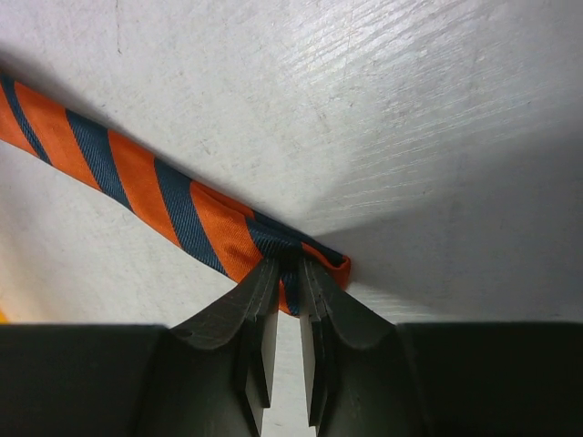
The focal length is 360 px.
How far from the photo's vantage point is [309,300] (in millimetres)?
107

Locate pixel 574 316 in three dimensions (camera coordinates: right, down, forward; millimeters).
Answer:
(87, 30, 108)

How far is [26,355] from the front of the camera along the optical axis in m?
0.03

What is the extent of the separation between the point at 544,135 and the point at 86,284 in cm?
31.8

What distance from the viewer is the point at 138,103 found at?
166 millimetres

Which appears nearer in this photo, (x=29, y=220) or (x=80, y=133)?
(x=80, y=133)

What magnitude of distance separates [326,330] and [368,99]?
0.236ft

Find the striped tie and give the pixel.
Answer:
[138, 177]

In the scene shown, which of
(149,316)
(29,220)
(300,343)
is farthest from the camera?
(29,220)

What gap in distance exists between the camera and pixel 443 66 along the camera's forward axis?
0.10 m

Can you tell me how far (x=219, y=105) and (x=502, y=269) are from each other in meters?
0.12

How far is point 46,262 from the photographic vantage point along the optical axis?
31.9cm

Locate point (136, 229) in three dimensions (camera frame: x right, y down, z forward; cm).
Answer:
(-9.3, 0.8, 21.6)

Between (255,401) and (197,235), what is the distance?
0.326 ft

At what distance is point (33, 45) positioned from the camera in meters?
0.19

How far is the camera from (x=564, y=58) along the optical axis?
0.275 feet

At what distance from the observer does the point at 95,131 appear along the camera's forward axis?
7.19 inches
